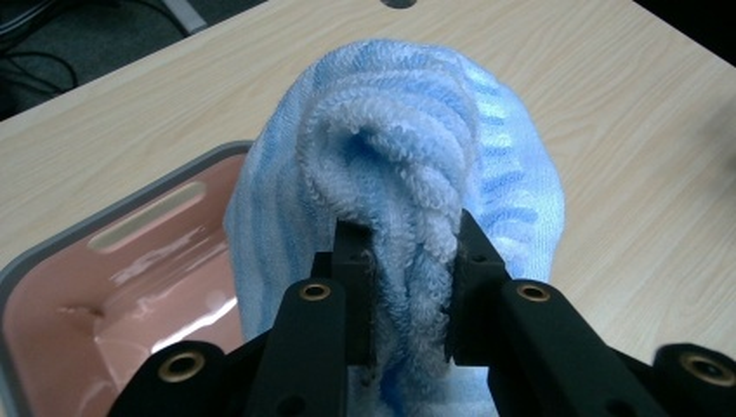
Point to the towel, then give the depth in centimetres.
(408, 174), 8.3 centimeters
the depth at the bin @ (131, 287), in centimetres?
29.5 centimeters.
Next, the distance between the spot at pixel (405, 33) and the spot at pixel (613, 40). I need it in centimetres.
26.2 centimeters.
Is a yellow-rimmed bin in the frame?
No.
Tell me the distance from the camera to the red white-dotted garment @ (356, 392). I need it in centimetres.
I don't see a red white-dotted garment.
